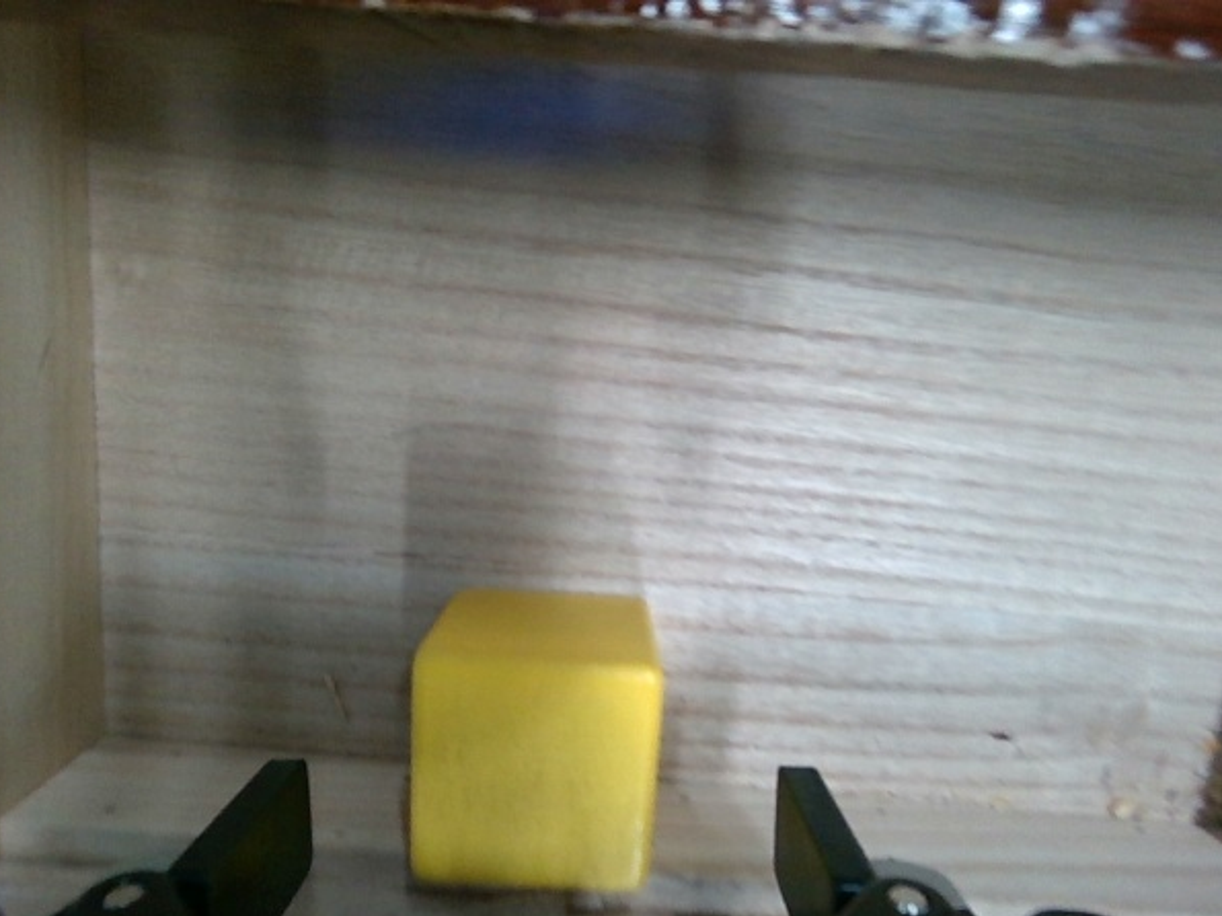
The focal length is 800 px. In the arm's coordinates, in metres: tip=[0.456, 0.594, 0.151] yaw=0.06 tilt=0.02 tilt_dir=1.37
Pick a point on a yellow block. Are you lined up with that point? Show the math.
Yellow block: pixel (535, 736)
Spot straight below the gripper: (550, 785)
Offset right in the image ~ -0.003 m
Offset up in the image ~ 0.014 m
Image right, in the arm's axes = (cos(yaw), sin(yaw)) = (cos(0.06), sin(0.06)) = (0.998, 0.060)
Image up, in the arm's axes = (-sin(yaw), cos(yaw)) = (-0.060, 0.998)
Move = offset right * image right + offset up * image up = -0.003 * (0.998, 0.060) + 0.014 * (-0.060, 0.998) = (-0.004, 0.014) m
New position = tip + move = (0.456, 0.594) + (-0.004, 0.014) = (0.452, 0.608) m
Distance to move = sqrt((-0.004)**2 + 0.014**2) = 0.015 m
Lined up (within 0.02 m)? 0.015 < 0.02, so yes
